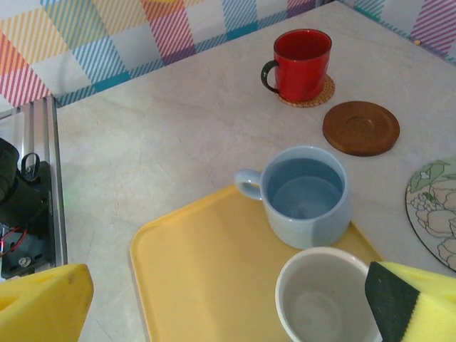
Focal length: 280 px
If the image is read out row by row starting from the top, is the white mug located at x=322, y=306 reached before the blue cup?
no

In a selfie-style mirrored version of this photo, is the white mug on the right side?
no

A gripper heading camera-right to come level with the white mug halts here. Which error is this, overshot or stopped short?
stopped short

